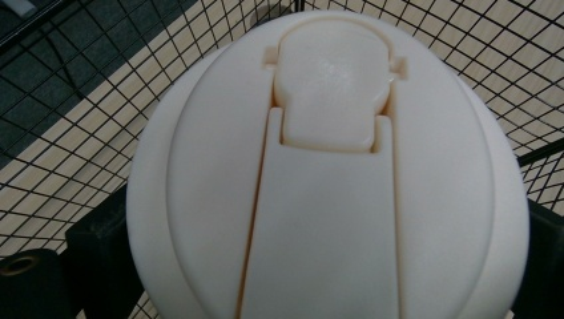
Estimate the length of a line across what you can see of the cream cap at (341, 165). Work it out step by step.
Real span ≈ 9.1 cm
Opposite edges: (133, 164), (516, 166)
Span in pixels = sqrt((516 - 133)^2 + (166 - 164)^2) = 383 px
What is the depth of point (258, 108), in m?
0.067
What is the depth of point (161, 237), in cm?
6.2
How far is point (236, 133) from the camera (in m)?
0.064
